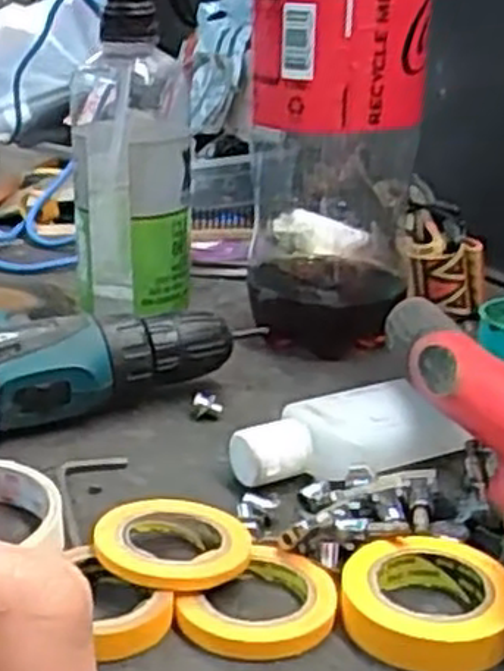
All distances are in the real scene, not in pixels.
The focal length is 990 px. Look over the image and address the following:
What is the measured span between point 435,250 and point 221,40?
40.9 cm

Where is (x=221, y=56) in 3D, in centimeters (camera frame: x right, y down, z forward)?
(-3.0, -26.1, 93.8)

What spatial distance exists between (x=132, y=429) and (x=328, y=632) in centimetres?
18.1

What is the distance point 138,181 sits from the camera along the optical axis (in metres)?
0.521

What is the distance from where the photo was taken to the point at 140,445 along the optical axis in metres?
0.472

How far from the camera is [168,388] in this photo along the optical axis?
1.699ft

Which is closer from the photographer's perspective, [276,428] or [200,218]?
[276,428]

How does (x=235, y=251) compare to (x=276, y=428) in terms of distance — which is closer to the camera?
(x=276, y=428)

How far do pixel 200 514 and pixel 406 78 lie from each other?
10.07 inches

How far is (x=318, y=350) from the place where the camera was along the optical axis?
22.72 inches

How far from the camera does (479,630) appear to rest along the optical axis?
32.9cm

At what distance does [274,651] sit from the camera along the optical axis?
1.087ft

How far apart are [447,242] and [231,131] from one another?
352mm

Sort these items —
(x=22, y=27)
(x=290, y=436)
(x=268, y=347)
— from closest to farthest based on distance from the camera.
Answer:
1. (x=290, y=436)
2. (x=268, y=347)
3. (x=22, y=27)

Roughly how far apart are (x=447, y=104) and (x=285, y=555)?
1.469 ft

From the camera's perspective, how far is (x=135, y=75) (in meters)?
0.504

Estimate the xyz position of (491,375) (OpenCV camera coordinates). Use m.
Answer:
(0.095, 0.016, 0.399)

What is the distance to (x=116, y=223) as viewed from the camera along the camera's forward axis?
0.588 m

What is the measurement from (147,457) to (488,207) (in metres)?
0.351

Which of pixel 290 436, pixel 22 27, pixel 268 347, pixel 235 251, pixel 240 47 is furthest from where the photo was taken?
pixel 22 27

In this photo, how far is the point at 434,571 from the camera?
1.216 ft

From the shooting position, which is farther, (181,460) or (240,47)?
(240,47)

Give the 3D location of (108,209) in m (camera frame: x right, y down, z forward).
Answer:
(-0.085, -0.074, 0.580)
